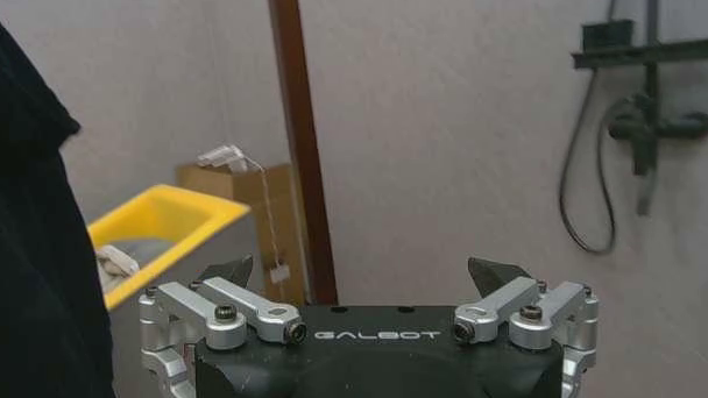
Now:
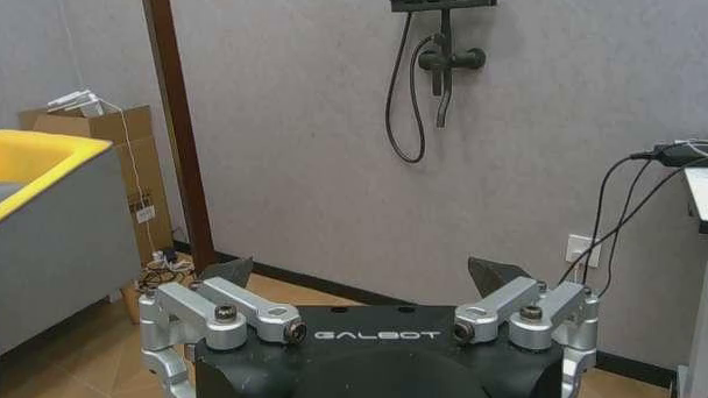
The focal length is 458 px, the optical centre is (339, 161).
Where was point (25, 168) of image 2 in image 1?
[173, 225]
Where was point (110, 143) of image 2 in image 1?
[247, 208]
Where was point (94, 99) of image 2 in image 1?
[240, 155]
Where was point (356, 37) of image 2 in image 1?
[522, 98]
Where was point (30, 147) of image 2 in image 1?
[179, 205]
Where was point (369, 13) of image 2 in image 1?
[540, 69]
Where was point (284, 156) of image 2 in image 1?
[428, 228]
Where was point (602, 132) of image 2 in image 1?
out of view
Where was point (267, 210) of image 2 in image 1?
[406, 285]
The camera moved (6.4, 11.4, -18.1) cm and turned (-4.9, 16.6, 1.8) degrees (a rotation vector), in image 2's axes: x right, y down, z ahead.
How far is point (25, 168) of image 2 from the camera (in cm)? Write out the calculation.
Same point in image 1: (173, 225)
Lens distortion: small
Without the rotation = (173, 225) rotated by (4.9, -16.6, -1.8) degrees = (4, 201)
Parallax in y = 201 − 168 = 33 px
Pixels from centre = 201 − 161 = 40 px
Depth = (focal length × move down − pixels from centre × move ahead) / parallax = (458 × 11.4 − 40 × (-18.1)) / 33 = (5221.2 − (-724)) / 33 = 5945.2 / 33 = 180.2 cm
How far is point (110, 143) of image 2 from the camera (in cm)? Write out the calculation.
Same point in image 1: (247, 208)
Lens distortion: small
Without the rotation = (247, 208) rotated by (4.9, -16.6, -1.8) degrees = (98, 177)
Parallax in y = 177 − 143 = 34 px
Pixels from centre = 177 − 161 = 16 px
Depth = (focal length × move down − pixels from centre × move ahead) / parallax = (458 × 11.4 − 16 × (-18.1)) / 34 = (5221.2 − (-289.6)) / 34 = 5510.8 / 34 = 162.1 cm
